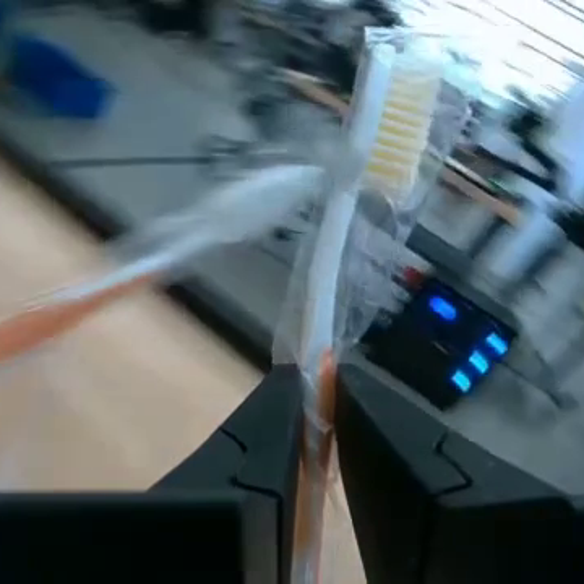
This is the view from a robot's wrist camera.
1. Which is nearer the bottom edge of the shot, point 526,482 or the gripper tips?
point 526,482
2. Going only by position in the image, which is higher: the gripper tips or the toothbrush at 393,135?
the toothbrush at 393,135
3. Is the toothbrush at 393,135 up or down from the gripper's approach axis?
up
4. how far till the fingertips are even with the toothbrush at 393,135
33 mm
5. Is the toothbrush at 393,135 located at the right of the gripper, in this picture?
yep
